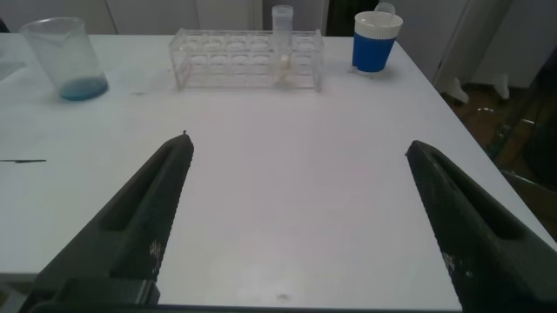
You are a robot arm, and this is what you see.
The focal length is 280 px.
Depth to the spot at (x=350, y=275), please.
24.7 cm
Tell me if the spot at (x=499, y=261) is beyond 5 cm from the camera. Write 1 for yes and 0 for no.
1
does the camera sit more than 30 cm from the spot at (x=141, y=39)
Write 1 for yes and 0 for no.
1
